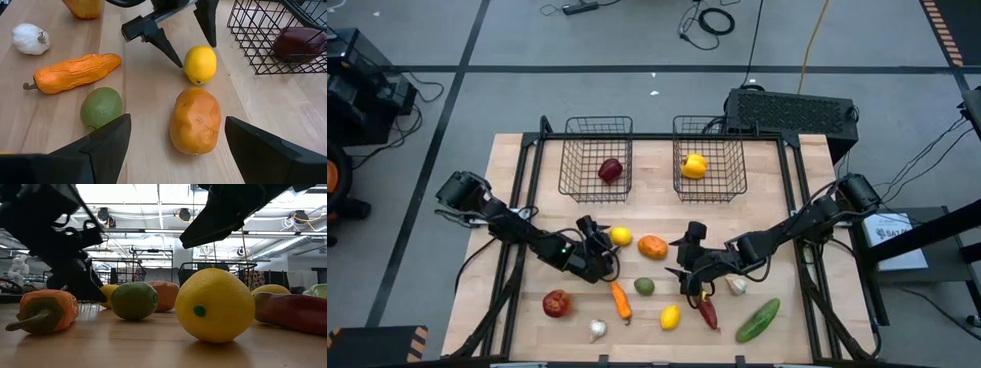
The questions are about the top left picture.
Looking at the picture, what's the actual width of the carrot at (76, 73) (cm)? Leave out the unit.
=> 4.0
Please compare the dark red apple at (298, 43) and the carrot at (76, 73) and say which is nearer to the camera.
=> carrot
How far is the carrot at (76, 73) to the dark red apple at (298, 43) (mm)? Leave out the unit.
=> 381
